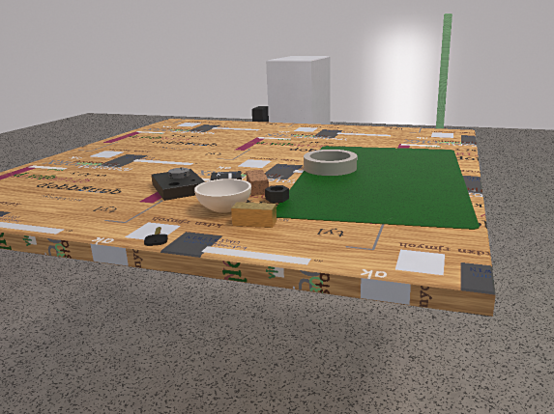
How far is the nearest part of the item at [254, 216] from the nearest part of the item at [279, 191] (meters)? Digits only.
0.069
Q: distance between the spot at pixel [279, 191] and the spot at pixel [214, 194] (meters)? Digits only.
0.100
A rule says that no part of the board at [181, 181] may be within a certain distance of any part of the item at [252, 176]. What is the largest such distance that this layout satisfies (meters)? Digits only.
0.067
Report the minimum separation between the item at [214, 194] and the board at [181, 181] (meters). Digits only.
0.046
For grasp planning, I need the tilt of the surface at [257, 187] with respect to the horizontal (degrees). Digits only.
90
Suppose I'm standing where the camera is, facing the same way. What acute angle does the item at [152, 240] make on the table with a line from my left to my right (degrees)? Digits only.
83
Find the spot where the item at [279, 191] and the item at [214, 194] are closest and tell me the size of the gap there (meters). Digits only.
0.029
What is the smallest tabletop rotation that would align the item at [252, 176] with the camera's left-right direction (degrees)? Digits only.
80
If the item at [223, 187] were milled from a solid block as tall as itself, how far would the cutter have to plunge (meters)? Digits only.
0.026
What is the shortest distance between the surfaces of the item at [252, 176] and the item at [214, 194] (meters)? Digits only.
0.026
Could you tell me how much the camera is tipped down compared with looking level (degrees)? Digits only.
20
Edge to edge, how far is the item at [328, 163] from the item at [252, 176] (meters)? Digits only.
0.094
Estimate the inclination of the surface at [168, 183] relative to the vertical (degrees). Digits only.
87
